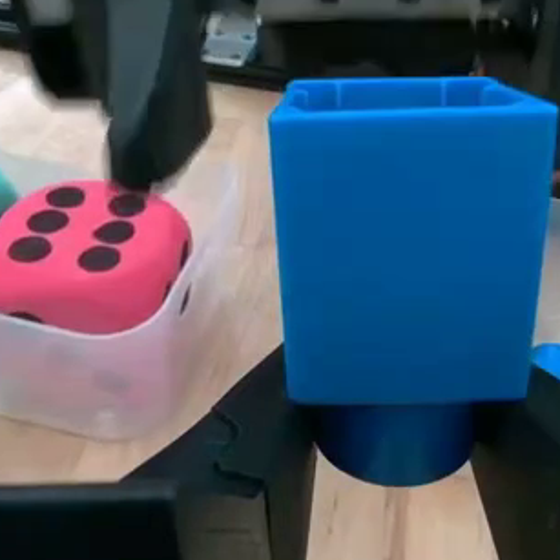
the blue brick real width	3.1 centimeters
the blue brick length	6.1 centimeters
